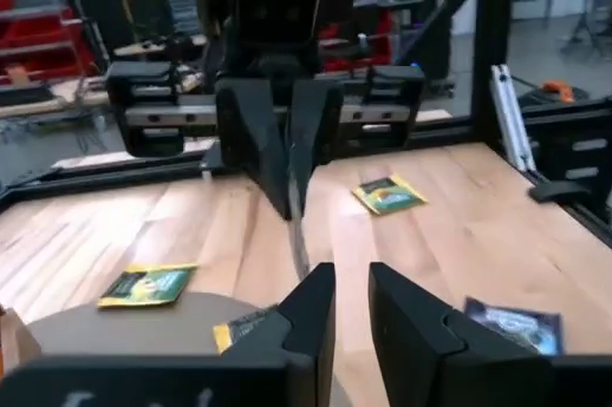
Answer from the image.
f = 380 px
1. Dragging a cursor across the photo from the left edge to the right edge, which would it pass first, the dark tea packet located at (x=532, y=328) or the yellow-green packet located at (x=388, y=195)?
The yellow-green packet.
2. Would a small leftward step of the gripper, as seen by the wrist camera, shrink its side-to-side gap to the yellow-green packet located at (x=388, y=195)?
No.
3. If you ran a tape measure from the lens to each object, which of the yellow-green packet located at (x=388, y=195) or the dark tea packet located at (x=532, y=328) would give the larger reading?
The yellow-green packet.
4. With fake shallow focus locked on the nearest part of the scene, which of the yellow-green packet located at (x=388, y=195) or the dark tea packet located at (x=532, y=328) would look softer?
The yellow-green packet.
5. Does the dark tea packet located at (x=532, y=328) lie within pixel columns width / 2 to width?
Yes.
